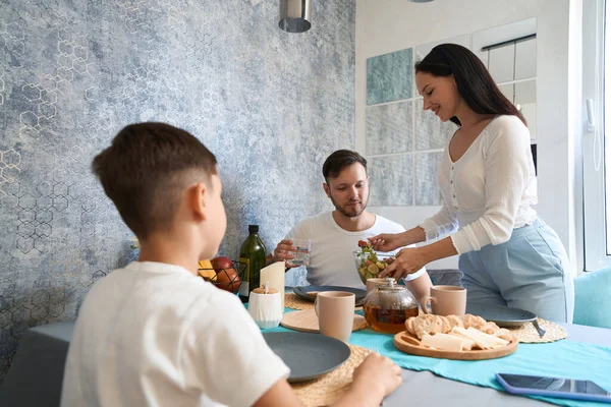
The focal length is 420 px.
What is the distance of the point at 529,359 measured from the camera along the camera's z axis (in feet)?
2.83

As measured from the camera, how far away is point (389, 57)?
2.90 meters

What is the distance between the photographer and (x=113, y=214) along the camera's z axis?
1624mm

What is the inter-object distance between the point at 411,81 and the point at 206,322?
2568mm

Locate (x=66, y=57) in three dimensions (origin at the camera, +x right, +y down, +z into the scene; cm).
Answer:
(-85, -52, 149)

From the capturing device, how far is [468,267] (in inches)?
60.5

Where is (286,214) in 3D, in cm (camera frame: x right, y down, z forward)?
(-11, 6, 249)

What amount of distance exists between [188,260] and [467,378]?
1.76 feet

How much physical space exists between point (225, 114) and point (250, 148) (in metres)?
0.23

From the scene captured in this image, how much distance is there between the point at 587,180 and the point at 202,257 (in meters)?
2.31

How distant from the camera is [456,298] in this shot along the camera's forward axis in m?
1.07

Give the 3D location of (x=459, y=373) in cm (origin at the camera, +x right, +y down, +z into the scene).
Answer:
(29, 32, 78)

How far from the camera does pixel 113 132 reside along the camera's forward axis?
1.62 m

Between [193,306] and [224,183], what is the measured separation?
1576mm

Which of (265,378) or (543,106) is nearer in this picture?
(265,378)

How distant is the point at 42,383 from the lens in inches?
43.2

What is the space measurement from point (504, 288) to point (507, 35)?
1673mm

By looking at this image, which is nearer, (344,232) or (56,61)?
(56,61)

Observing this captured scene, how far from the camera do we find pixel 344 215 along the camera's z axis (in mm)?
2066

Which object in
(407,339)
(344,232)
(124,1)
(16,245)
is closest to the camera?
(407,339)

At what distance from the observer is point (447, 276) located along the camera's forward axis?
239 centimetres

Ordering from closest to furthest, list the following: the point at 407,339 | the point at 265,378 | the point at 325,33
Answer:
1. the point at 265,378
2. the point at 407,339
3. the point at 325,33

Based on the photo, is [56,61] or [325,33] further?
[325,33]
